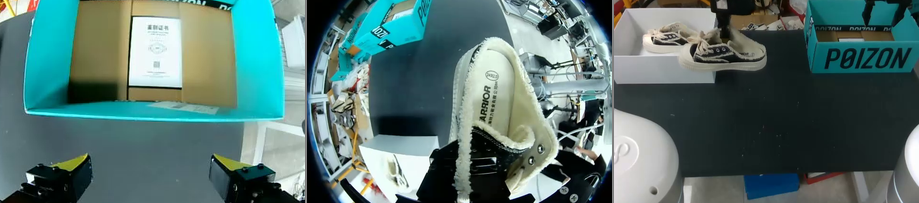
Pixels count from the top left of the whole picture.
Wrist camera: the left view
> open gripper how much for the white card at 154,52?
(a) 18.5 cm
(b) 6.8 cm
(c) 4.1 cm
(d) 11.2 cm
(d)
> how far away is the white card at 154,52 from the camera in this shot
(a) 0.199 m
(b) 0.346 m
(b)
